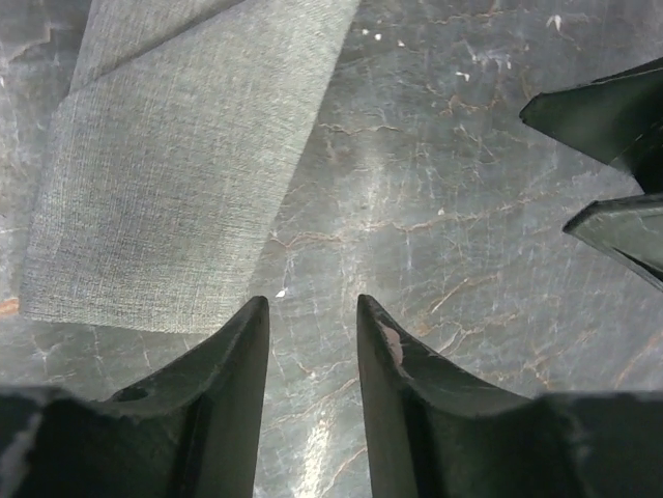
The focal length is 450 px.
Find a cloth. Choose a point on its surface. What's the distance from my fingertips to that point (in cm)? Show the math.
Where the fingertips would meet: at (311, 306), depth ≈ 14.9 cm
Cloth: at (185, 113), depth ≈ 15.1 cm
Ahead = object depth − fingertip depth = 15.1 − 14.9 = 0.2 cm
Right of the fingertips ≈ -4.2 cm
Down from the fingertips ≈ -6.5 cm
Distance = √(ahead² + right² + down²) = √(0.2² + (-4.2)² + (-6.5)²) = 7.7 cm
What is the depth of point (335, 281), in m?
0.243
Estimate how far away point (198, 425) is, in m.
0.062
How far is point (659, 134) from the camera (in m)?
0.213
